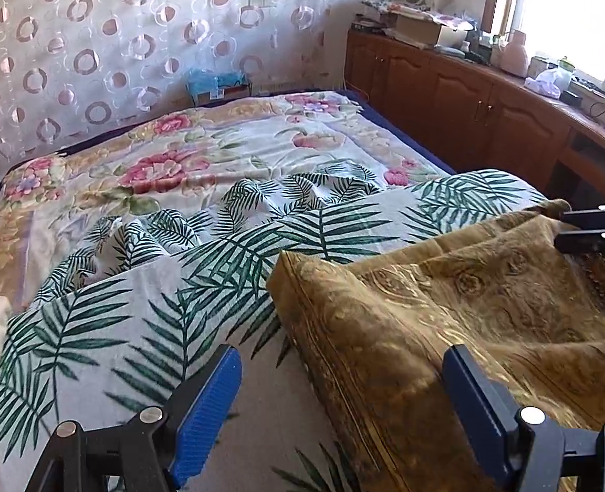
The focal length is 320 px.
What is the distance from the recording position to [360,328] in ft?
0.421

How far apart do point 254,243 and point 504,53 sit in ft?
5.353

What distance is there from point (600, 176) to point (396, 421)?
4.102ft

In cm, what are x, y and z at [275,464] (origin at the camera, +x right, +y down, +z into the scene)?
(-1.5, 9.8, 12.3)

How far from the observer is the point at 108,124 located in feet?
4.902

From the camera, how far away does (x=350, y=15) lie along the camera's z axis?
1.644 meters

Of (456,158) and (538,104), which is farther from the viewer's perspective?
(456,158)

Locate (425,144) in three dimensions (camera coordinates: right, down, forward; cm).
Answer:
(61.0, -52.6, 150.8)

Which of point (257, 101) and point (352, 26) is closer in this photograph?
point (257, 101)

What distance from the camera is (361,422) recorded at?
0.111 metres

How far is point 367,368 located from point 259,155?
832mm

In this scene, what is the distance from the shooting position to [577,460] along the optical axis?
0.044 metres

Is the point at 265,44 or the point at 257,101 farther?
the point at 265,44

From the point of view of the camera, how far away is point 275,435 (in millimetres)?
134

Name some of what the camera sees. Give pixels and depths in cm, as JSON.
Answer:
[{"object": "floral blanket", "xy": [181, 151], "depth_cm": 91.3}, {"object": "golden-brown patterned cloth", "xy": [481, 314], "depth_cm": 16.9}]

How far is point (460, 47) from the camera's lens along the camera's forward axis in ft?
4.211

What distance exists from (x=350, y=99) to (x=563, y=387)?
4.511 feet

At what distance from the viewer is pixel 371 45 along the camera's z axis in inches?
63.39
